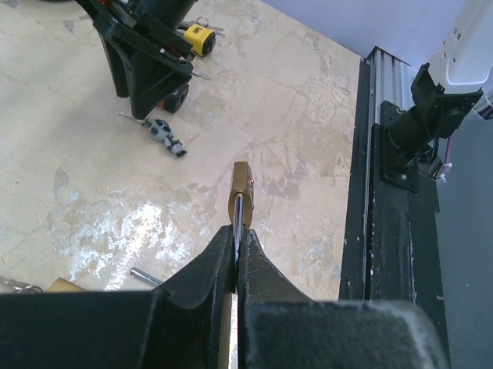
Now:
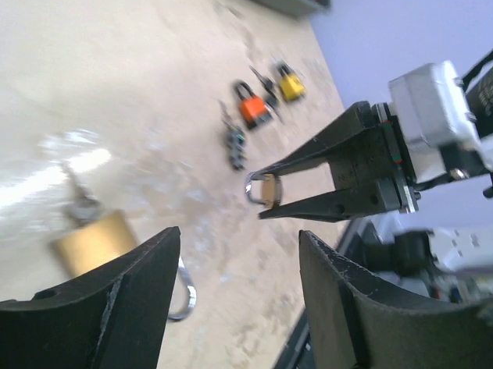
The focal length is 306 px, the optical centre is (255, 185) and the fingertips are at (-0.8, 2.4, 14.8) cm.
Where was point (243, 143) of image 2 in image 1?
[169, 128]
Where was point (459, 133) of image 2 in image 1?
out of view
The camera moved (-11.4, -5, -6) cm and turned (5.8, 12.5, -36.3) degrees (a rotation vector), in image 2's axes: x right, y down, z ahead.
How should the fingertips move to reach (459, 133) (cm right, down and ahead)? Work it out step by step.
Same point in image 1: out of view, so can't triangulate
Depth ≈ 14.3 cm
Right of the camera ≈ 9.7 cm
Down from the camera ≈ -2.5 cm
Offset = (right, down, depth) - fingertips = (9.7, -2.5, 14.3) - (-0.8, 2.4, 14.8) = (10.5, -4.9, -0.5) cm
Between the fingers? no
